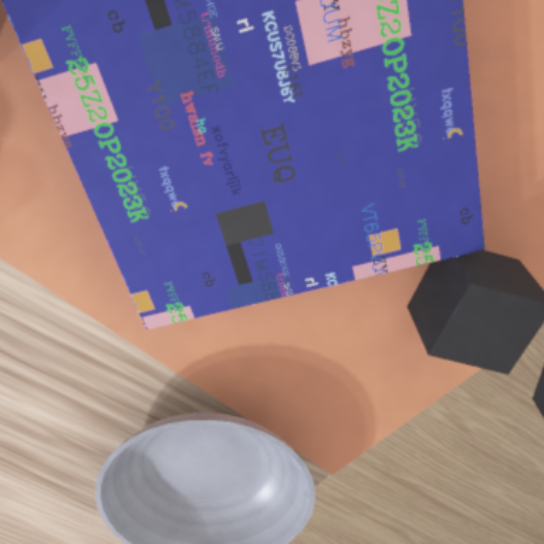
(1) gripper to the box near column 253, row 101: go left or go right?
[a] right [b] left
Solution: a
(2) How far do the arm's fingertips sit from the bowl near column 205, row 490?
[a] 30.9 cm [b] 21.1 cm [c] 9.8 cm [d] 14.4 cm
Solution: a
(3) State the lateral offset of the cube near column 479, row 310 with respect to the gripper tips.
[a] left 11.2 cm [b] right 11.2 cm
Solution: b
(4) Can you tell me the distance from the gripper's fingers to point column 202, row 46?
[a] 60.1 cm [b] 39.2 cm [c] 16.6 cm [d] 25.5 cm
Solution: c
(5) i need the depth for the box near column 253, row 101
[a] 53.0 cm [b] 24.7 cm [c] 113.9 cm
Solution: b
